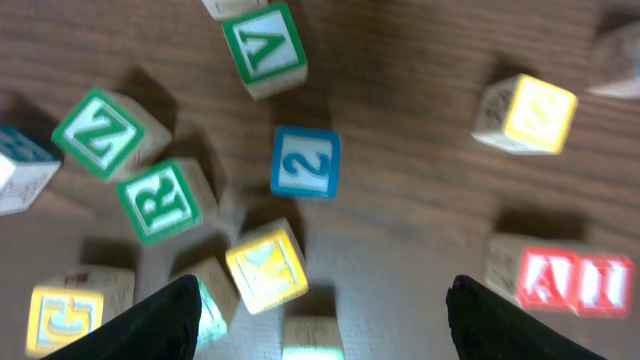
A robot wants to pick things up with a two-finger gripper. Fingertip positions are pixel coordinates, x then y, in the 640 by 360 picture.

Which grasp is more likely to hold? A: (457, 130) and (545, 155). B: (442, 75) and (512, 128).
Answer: A

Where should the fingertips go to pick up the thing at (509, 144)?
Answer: [[465, 110], [533, 162]]

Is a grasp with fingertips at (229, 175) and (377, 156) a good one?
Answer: Yes

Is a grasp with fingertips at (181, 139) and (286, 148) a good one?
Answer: No

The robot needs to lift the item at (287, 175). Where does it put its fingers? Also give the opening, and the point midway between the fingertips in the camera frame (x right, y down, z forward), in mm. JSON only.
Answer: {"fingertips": [[253, 158], [354, 164]], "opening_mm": 52, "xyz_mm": [-9, -10, 169]}

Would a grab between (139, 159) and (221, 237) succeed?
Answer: No

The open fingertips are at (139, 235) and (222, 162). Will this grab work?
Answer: Yes

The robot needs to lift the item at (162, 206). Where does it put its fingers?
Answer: [[122, 238], [251, 196]]

